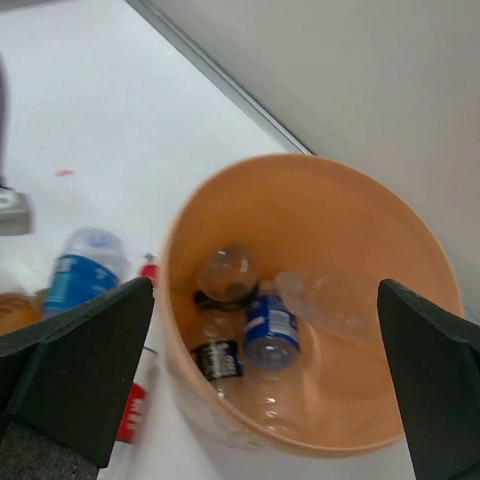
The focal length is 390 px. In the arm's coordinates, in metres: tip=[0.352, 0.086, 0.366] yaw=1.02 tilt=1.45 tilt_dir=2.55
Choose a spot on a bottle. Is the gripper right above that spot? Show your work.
Bottle: pixel (335, 302)
Spot straight below the gripper: (189, 408)
Error right in the image ≈ 0.152 m
Error up in the image ≈ 0.121 m
Image right, in the arm's axes = (cos(yaw), sin(yaw)) = (cos(1.02), sin(1.02)) = (0.523, 0.852)
Image up, in the arm's axes = (-sin(yaw), cos(yaw)) = (-0.852, 0.523)
Move = error right * image right + error up * image up = 0.152 * (0.523, 0.852) + 0.121 * (-0.852, 0.523) = (-0.024, 0.193) m
Goal = tip + move = (0.352, 0.086) + (-0.024, 0.193) = (0.328, 0.279) m
Distance to move = sqrt((-0.024)^2 + 0.193^2) = 0.194 m
Lined up (within 0.02 m)? 0.194 >= 0.02, so no
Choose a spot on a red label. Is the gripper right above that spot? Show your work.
Red label: pixel (135, 415)
Spot straight below the gripper: (189, 408)
Error right in the image ≈ -0.048 m
Error up in the image ≈ -0.004 m
Image right, in the arm's axes = (cos(yaw), sin(yaw)) = (cos(1.02), sin(1.02)) = (0.523, 0.852)
Image up, in the arm's axes = (-sin(yaw), cos(yaw)) = (-0.852, 0.523)
Move = error right * image right + error up * image up = -0.048 * (0.523, 0.852) + (-0.004) * (-0.852, 0.523) = (-0.022, -0.043) m
Goal = tip + move = (0.352, 0.086) + (-0.022, -0.043) = (0.330, 0.043) m
Distance to move = sqrt((-0.022)^2 + (-0.043)^2) = 0.048 m
Lined up (within 0.02 m)? 0.048 >= 0.02, so no
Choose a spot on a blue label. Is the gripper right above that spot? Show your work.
Blue label: pixel (271, 320)
Spot straight below the gripper: (189, 408)
Error right in the image ≈ 0.080 m
Error up in the image ≈ 0.097 m
Image right, in the arm's axes = (cos(yaw), sin(yaw)) = (cos(1.02), sin(1.02)) = (0.523, 0.852)
Image up, in the arm's axes = (-sin(yaw), cos(yaw)) = (-0.852, 0.523)
Move = error right * image right + error up * image up = 0.080 * (0.523, 0.852) + 0.097 * (-0.852, 0.523) = (-0.041, 0.119) m
Goal = tip + move = (0.352, 0.086) + (-0.041, 0.119) = (0.311, 0.205) m
Distance to move = sqrt((-0.041)^2 + 0.119^2) = 0.126 m
Lined up (within 0.02 m)? 0.126 >= 0.02, so no
